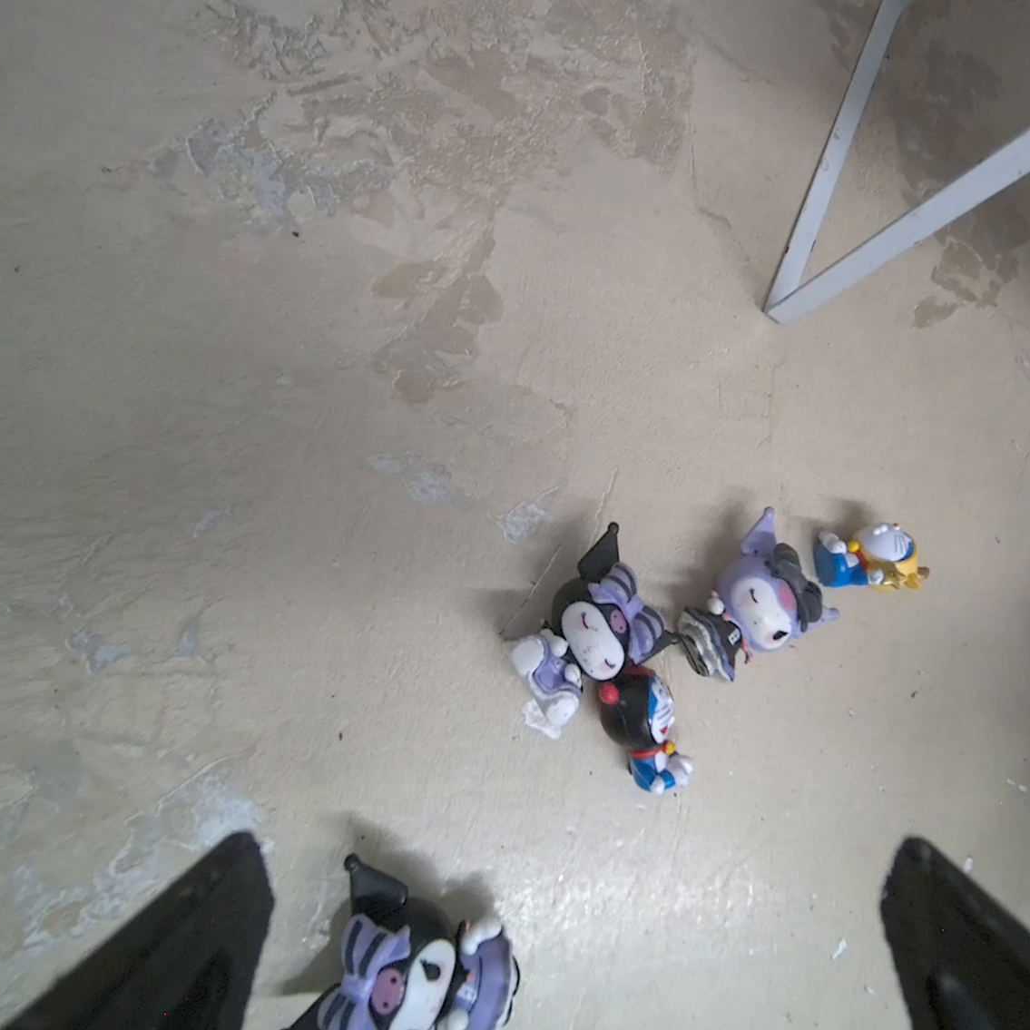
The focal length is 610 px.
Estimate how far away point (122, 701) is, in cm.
19.1
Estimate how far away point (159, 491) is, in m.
0.20
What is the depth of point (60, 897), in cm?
18.2
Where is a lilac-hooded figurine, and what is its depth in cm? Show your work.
Location: (760, 610)
Edges: (680, 638), (800, 563)
Size in pixels = sqrt((800 - 680)^2 + (638 - 563)^2) = 142 px
True size: about 5.5 cm
Distance = focal length * true size / size in pixels = 610 * 5.5 / 142 = 23.6 cm
